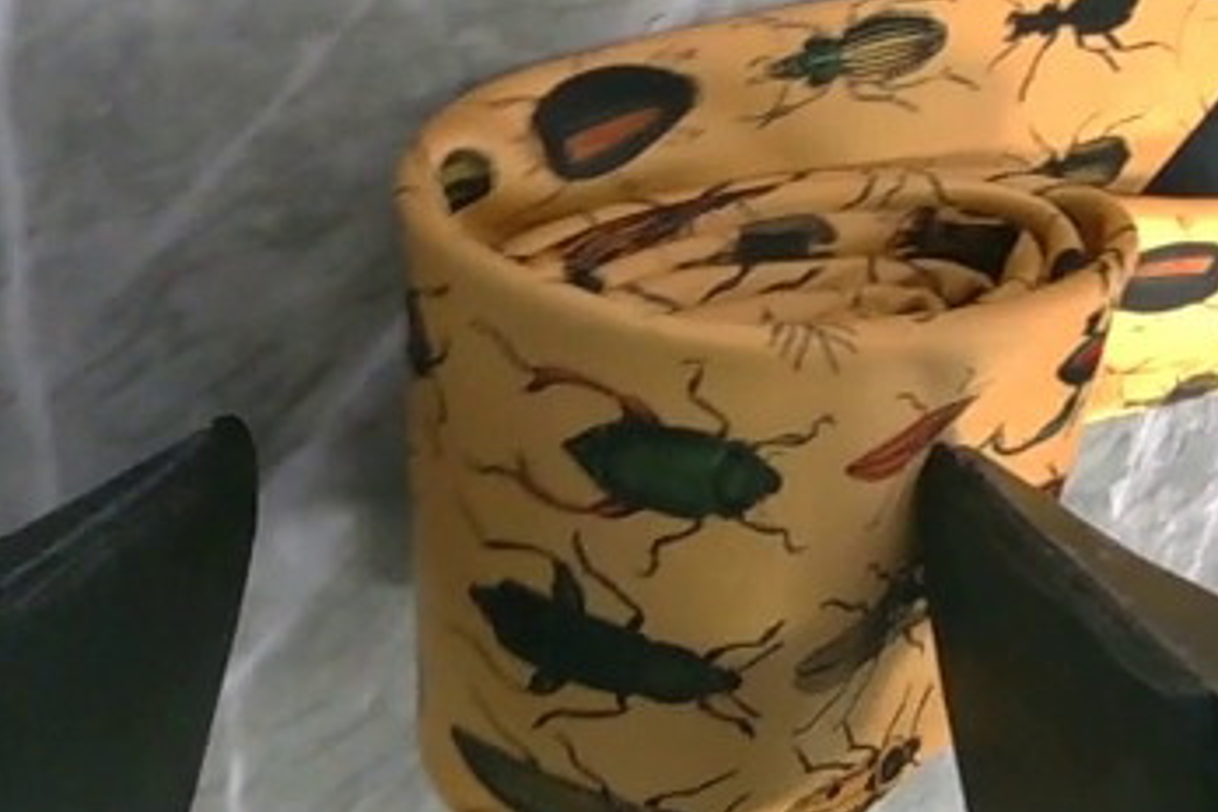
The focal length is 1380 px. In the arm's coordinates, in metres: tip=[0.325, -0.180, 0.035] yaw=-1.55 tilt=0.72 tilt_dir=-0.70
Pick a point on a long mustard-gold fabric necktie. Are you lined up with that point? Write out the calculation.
Long mustard-gold fabric necktie: at (999, 208)
Where the gripper would land, going straight down: (585, 469)
Error right in the image ≈ 0.054 m
Error up in the image ≈ 0.023 m
Image right, in the arm's axes = (cos(yaw), sin(yaw)) = (cos(-1.55), sin(-1.55)) = (0.021, -1.000)
Image up, in the arm's axes = (-sin(yaw), cos(yaw)) = (1.000, 0.021)
Move = error right · image right + error up · image up = 0.054 · (0.021, -1.000) + 0.023 · (1.000, 0.021) = (0.024, -0.054) m
Target = tip + move = (0.325, -0.180) + (0.024, -0.054) = (0.349, -0.234) m
Length of the move = √(0.024² + (-0.054)²) = 0.059 m
Lined up (within 0.02 m)? 0.059 ≥ 0.02, so no
